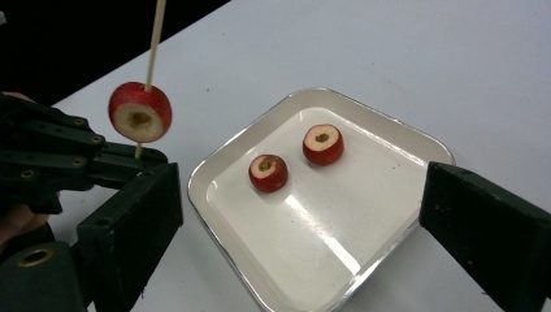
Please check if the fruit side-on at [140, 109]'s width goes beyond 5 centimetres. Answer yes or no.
no

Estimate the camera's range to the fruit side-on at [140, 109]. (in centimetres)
13.9 centimetres

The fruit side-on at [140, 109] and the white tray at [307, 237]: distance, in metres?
0.125 metres

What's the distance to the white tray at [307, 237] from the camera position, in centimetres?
18.5 centimetres

